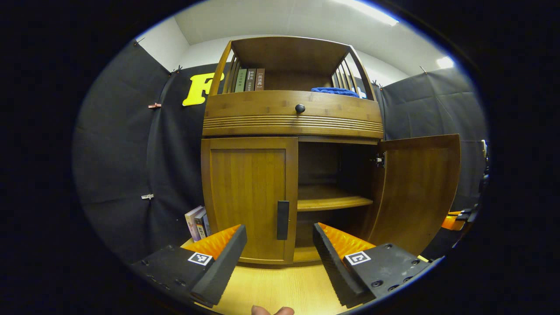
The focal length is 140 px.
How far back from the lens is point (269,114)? around 366 mm
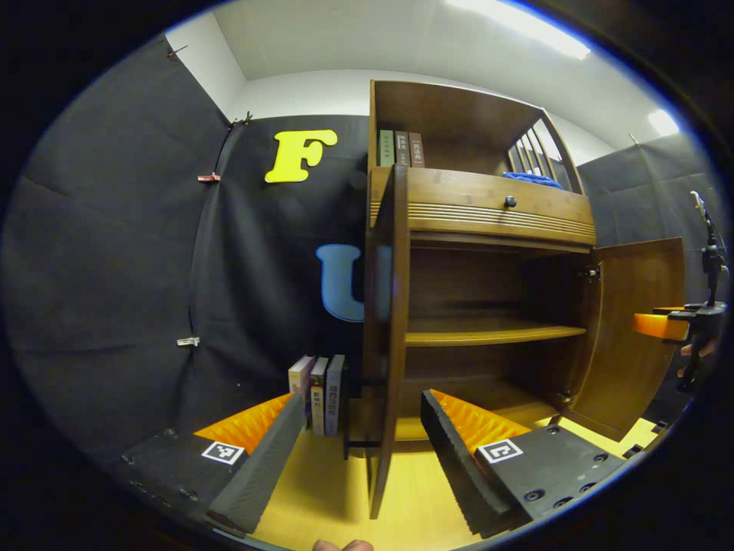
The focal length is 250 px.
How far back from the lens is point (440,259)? around 788 mm
